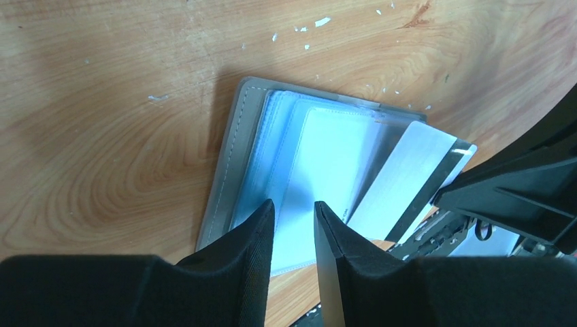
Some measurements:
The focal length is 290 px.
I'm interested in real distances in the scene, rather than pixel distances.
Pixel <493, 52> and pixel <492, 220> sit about 14.7 centimeters from each other.
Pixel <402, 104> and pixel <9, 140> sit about 19.6 centimeters from each other.
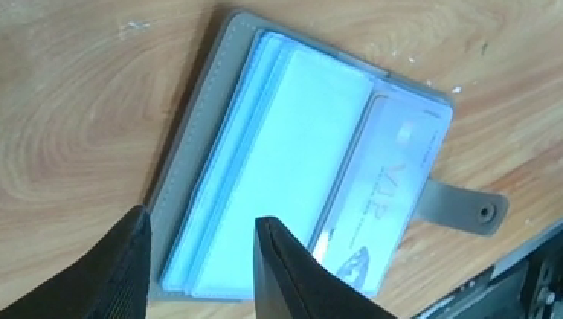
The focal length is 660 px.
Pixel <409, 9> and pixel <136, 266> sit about 20.5 centimeters from each other.
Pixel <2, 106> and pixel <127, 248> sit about 8.1 centimeters from each other.
